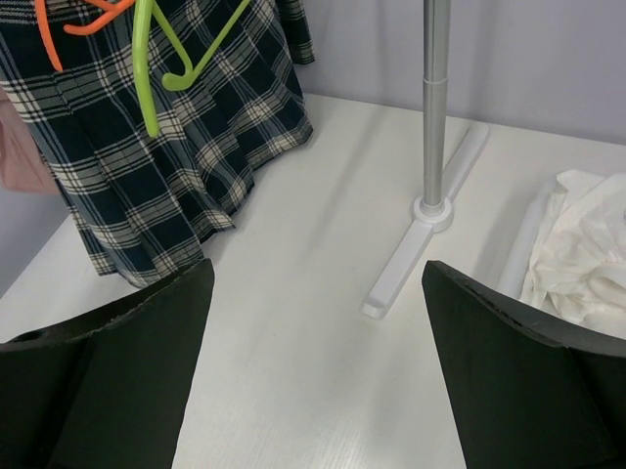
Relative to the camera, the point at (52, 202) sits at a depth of 0.758 m.
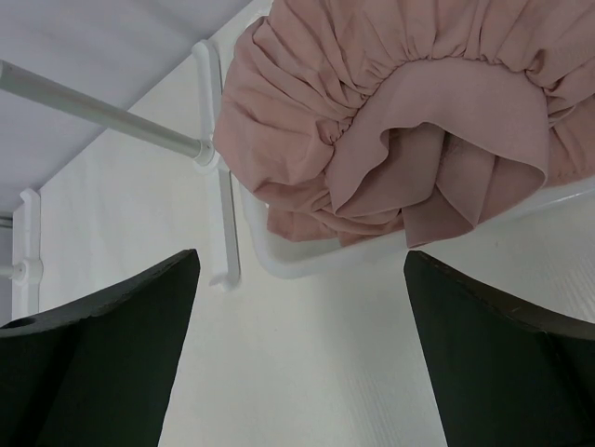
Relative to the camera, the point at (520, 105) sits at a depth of 0.186 m.
